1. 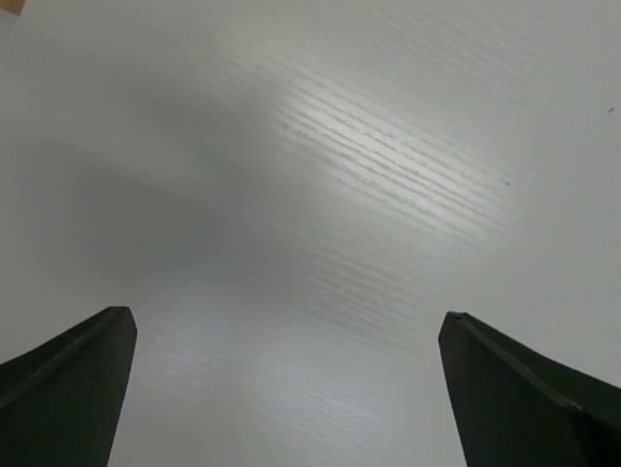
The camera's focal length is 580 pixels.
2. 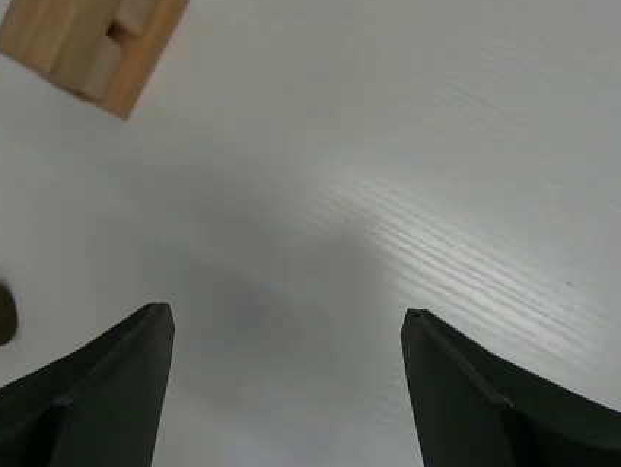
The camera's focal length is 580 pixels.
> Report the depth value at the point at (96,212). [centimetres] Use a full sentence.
In camera coordinates, the point at (96,212) has a depth of 31.2 cm.
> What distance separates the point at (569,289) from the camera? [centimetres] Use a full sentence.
The camera's distance to the point at (569,289) comes out to 29.5 cm.
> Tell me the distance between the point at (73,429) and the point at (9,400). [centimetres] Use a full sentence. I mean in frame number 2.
The distance separating the point at (73,429) and the point at (9,400) is roughly 1.1 cm.
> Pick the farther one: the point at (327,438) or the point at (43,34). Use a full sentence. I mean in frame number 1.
Of the pair the point at (327,438) and the point at (43,34), the one farther out is the point at (327,438).
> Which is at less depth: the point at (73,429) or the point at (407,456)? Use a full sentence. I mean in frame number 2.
Of the two, the point at (73,429) and the point at (407,456), the one nearest the camera is the point at (73,429).
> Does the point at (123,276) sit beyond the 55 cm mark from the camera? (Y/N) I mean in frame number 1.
N
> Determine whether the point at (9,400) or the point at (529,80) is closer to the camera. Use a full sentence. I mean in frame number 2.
In the comparison between the point at (9,400) and the point at (529,80), the closer to the camera is the point at (9,400).
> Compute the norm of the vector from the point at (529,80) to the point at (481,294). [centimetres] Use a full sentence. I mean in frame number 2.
Measured point to point, the point at (529,80) and the point at (481,294) are 11.3 cm apart.
